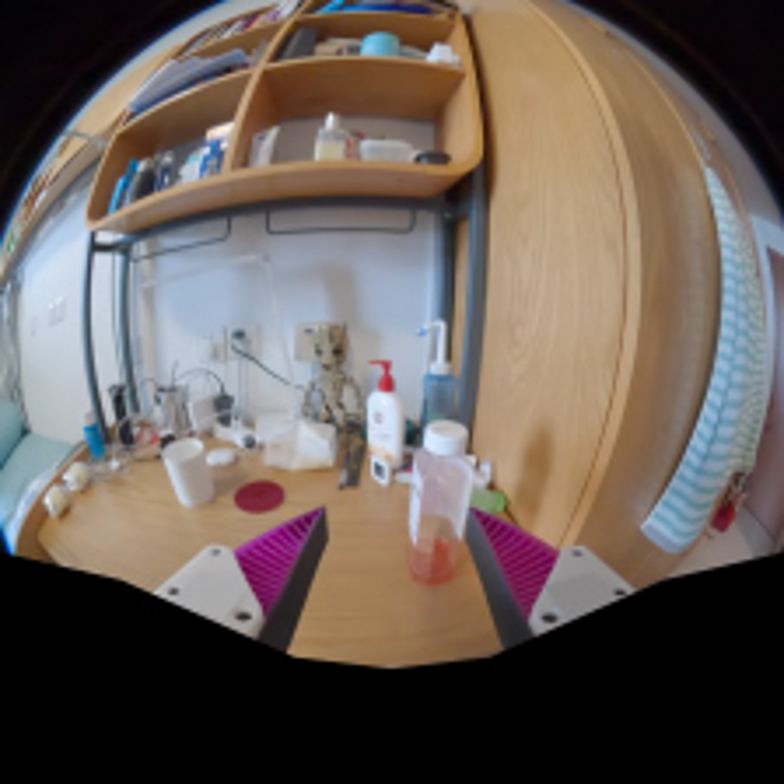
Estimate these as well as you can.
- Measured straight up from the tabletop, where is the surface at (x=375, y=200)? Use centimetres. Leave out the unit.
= 48.9
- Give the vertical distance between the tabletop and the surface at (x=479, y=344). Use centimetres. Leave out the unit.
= 22.6
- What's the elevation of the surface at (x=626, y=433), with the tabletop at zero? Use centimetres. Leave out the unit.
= 20.6
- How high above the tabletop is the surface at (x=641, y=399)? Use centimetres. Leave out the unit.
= 24.0
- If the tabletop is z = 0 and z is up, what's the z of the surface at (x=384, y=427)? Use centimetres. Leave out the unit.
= 9.0
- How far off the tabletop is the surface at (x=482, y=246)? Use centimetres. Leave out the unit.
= 40.1
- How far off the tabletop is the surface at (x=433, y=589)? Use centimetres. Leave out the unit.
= 0.0
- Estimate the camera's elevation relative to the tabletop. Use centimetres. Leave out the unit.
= 31.2
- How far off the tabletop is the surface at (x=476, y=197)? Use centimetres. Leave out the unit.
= 49.2
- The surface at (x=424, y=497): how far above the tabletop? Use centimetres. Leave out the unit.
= 13.1
